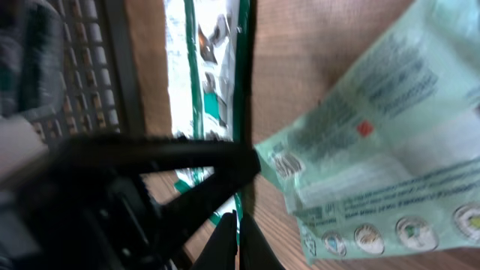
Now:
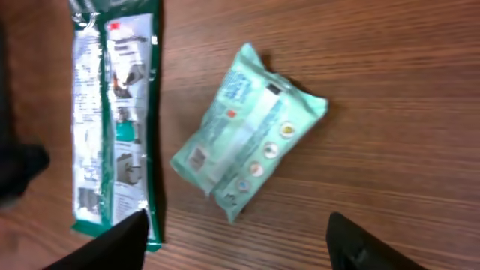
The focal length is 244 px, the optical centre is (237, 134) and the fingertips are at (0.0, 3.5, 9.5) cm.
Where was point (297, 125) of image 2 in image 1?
out of view
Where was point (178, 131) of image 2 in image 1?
[272, 117]
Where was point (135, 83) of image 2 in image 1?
[220, 44]
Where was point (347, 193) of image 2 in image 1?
out of view
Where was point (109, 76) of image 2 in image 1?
[195, 31]
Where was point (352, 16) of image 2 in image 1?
out of view
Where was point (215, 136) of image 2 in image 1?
[322, 155]
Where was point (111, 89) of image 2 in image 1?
[197, 49]
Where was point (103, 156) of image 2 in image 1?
[194, 126]
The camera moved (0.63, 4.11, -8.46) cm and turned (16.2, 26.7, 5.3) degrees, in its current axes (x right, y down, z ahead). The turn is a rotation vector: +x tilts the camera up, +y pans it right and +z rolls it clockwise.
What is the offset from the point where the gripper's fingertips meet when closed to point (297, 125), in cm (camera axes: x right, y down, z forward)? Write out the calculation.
In image 1: out of view, so can't triangulate
Estimated depth ~ 16.9 cm
Right of the camera = (x - centre x) * depth / focal length = (297 - 237) * 16.9 / 244 = 4.2 cm
Down from the camera = (y - centre y) * depth / focal length = (125 - 134) * 16.9 / 244 = -0.6 cm
From the fingertips = (right, down, depth) - fingertips = (4.2, -0.6, 16.9) - (0.0, 3.5, 9.5) = (4.2, -4.1, 7.4) cm
Between the fingers? no
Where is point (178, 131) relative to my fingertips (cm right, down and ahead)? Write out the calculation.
In image 1: (272, 117)
Lens distortion: small
Corrected for the turn = (272, 117) rotated by (-16.2, -26.7, -5.3) degrees = (156, 191)
Disparity in y = 191 - 131 = 60 px
Pixels from centre = 191 - 134 = 57 px
Depth = (focal length * move down - pixels from centre * move ahead) / disparity = (244 * 4.11 - 57 * (-8.46)) / 60 = (1002.84 - (-482.22)) / 60 = 1485.06 / 60 = 24.8 cm
Right of the camera = (x - centre x) * depth / focal length = (178 - 237) * 24.8 / 244 = -6.0 cm
Down from the camera = (y - centre y) * depth / focal length = (131 - 134) * 24.8 / 244 = -0.3 cm
From the fingertips = (right, down, depth) - fingertips = (-6.0, -0.3, 24.8) - (0.0, 3.5, 9.5) = (-6.0, -3.8, 15.3) cm
Between the fingers? no
